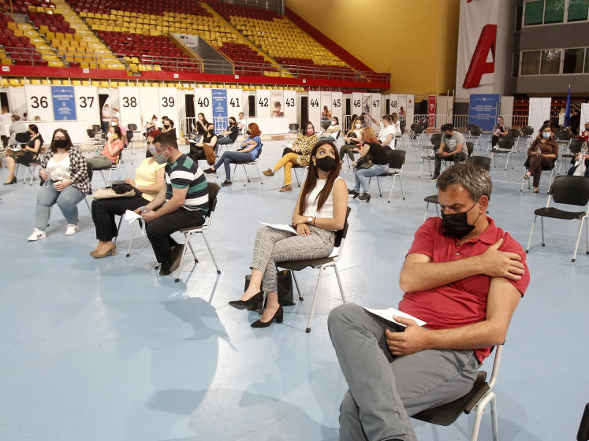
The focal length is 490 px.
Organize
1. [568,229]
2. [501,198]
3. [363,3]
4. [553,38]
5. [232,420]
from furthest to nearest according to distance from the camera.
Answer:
[363,3], [553,38], [501,198], [568,229], [232,420]

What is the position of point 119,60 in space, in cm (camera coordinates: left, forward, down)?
(708, 1994, -650)

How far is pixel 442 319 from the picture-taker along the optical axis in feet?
6.91

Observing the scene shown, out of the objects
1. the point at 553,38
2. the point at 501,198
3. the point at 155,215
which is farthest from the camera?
the point at 553,38

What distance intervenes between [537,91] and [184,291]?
26081 mm

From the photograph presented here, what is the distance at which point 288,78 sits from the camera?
2346 centimetres

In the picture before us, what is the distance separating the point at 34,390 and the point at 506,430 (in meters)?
2.69

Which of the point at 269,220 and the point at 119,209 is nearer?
the point at 119,209

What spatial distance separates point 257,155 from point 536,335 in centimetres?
737

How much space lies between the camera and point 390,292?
4364 millimetres

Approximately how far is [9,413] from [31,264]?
2949 millimetres

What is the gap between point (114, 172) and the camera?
1129 cm

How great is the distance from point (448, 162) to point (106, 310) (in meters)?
10.5

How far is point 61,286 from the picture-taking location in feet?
15.3

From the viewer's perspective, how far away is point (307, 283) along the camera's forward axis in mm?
4666

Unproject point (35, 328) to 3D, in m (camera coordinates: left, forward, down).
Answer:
(1.97, 3.79, 0.83)

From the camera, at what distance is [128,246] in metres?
5.88

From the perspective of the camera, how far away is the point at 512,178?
10.8 metres

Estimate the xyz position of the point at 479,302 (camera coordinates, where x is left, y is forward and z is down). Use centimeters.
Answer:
(-81, 208, 36)

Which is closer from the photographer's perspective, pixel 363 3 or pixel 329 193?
pixel 329 193

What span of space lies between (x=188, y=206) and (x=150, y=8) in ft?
83.1

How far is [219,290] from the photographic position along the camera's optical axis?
14.8 feet

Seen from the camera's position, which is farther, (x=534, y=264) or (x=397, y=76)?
(x=397, y=76)
